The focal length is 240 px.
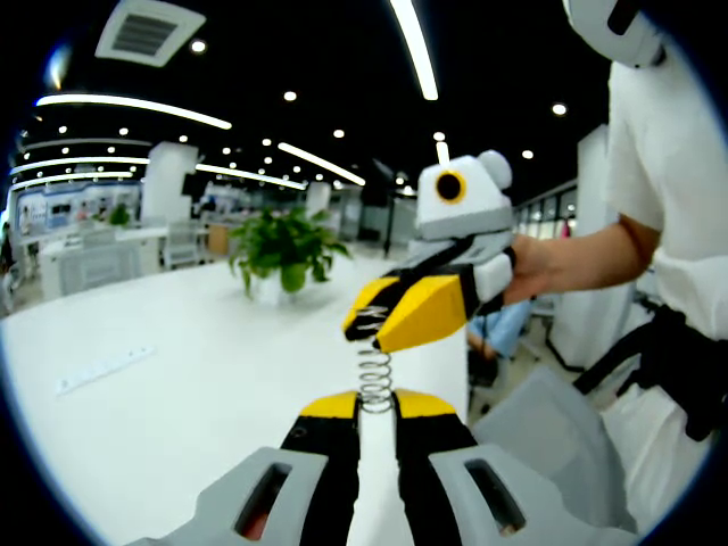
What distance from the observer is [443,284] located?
107 millimetres

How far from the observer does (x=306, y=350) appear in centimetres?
49.0

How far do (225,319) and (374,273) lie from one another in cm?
91.5

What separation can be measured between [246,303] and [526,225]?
19.960 feet

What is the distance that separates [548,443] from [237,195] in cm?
631.8

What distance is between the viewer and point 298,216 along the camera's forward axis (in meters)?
0.653

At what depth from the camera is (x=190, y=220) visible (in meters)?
2.333

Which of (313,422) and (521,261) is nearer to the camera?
(313,422)

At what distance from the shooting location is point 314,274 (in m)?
0.750

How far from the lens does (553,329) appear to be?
2.130 m

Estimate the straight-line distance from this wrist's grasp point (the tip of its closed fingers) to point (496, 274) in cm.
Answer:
9.3

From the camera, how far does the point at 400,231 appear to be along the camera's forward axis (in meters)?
5.389

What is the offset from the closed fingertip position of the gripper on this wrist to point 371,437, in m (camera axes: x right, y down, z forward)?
(-0.004, 0.163, 0.171)

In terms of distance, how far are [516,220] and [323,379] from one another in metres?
6.522

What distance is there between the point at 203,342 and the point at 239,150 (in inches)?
238.34

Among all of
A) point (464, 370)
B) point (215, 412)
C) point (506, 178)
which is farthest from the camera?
point (464, 370)

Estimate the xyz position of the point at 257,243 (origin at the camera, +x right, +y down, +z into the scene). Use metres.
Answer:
(-0.318, -0.098, 0.619)

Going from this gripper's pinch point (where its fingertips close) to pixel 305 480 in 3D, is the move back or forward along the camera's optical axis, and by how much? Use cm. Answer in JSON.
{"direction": "back", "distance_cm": 7.1}

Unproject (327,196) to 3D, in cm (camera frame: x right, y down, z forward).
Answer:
(-104.4, -194.9, 540.6)

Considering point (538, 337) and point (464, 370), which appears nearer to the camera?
point (464, 370)

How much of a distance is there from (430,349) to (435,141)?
4.455 m

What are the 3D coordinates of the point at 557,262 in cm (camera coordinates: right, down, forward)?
(19.8, -1.8, 20.1)

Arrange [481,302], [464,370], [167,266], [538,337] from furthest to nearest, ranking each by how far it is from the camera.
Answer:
[538,337] > [167,266] > [464,370] > [481,302]

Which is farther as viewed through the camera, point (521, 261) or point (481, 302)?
point (521, 261)

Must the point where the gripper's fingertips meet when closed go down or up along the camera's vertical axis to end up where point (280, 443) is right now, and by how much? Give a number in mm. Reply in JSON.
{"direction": "down", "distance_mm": 156}

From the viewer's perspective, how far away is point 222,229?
137.89 inches

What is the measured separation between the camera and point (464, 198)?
6.74 inches
